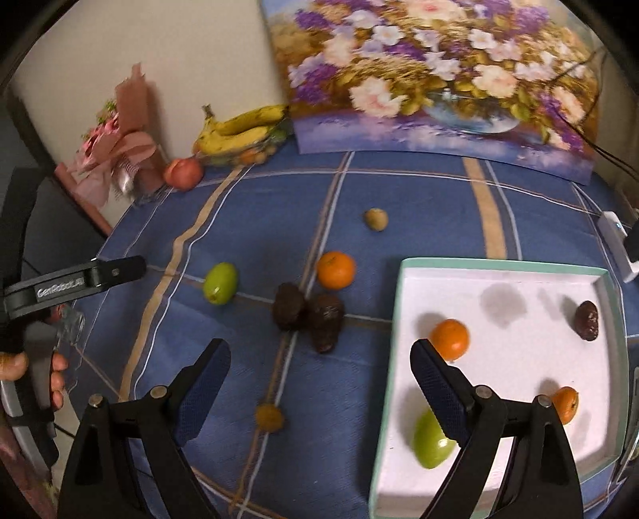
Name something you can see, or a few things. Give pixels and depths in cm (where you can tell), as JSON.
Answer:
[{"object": "white tray", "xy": [515, 266], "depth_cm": 18.4}, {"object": "green fruit", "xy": [430, 441], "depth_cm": 12.7}, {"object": "dark fruit", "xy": [587, 319]}, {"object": "white power strip", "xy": [619, 248]}]

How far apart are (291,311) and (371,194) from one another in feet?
0.63

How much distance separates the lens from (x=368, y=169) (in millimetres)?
342

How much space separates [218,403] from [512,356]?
0.29 metres

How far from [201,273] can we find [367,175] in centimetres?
27.4

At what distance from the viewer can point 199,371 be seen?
0.08m

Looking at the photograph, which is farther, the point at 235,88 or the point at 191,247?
the point at 235,88

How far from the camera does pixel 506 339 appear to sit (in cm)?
17.2

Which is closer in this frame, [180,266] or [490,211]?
[490,211]

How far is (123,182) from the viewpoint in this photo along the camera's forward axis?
15.05 inches

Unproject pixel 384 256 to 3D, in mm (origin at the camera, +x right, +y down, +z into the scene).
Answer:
(70, -19, 254)

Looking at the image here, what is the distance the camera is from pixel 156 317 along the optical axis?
11.29 inches

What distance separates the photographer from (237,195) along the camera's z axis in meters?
0.39

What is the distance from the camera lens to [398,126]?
0.33 m

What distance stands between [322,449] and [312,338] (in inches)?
3.98

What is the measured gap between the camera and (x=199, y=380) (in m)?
0.08

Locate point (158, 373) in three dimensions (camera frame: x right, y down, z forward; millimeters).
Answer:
(-199, 124, 240)

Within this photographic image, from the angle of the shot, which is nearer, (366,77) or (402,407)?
(402,407)
